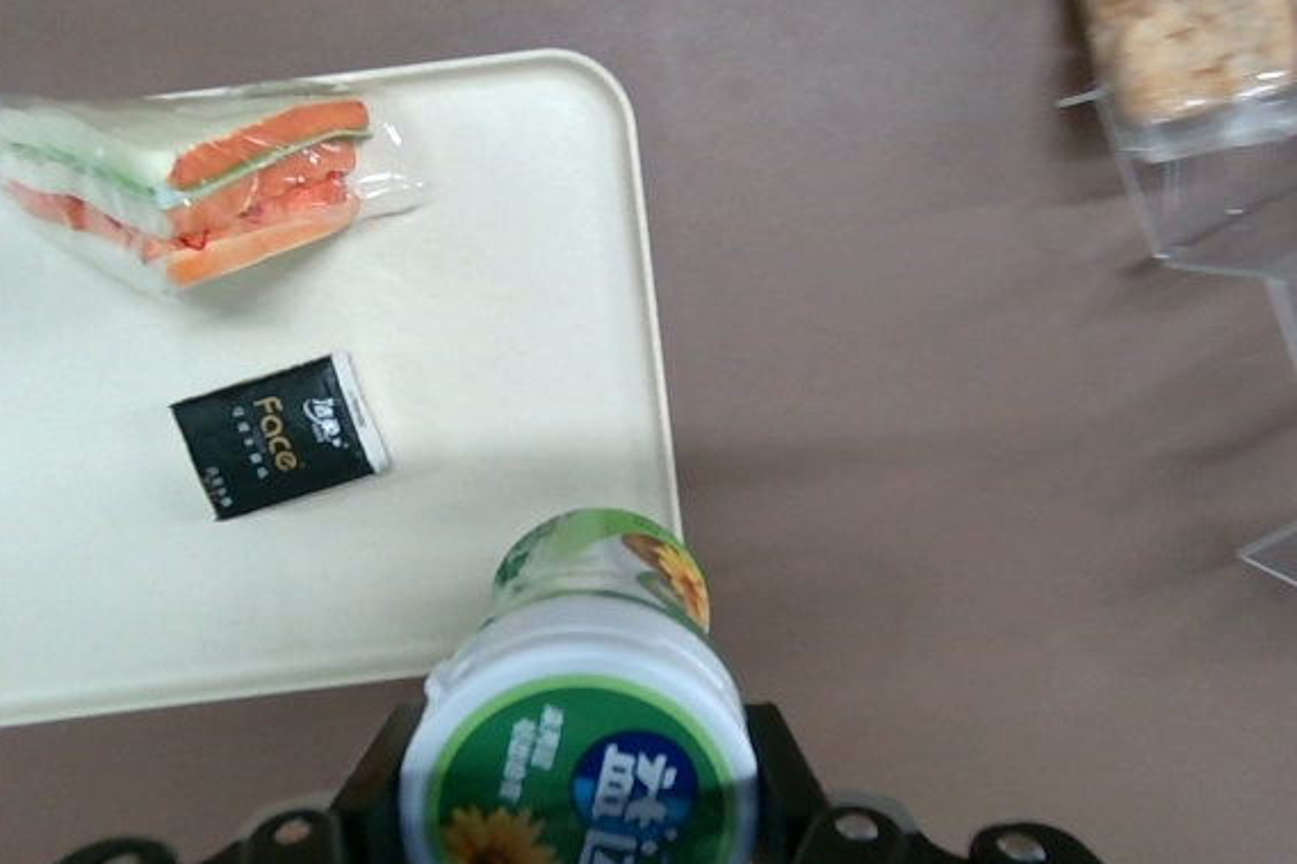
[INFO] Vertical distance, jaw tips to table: 255 mm
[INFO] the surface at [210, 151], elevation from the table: 87 mm
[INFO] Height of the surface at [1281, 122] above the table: 58 mm
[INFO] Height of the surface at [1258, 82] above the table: 63 mm
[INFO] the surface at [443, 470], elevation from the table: 0 mm
